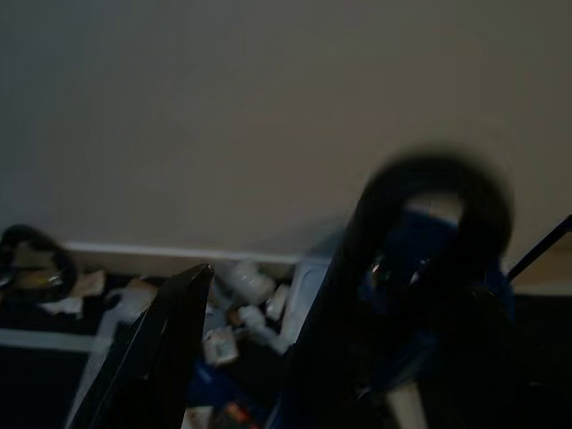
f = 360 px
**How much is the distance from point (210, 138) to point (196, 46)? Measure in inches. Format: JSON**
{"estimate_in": 5.1}

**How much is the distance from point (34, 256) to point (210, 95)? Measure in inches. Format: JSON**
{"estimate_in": 18.7}

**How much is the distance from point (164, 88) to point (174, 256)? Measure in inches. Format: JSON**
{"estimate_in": 13.6}

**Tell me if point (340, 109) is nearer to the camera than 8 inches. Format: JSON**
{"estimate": false}

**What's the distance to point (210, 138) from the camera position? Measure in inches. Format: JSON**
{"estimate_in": 20.2}

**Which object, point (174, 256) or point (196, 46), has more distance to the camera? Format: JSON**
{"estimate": "point (174, 256)"}

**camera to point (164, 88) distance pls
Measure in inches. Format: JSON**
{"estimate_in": 18.1}

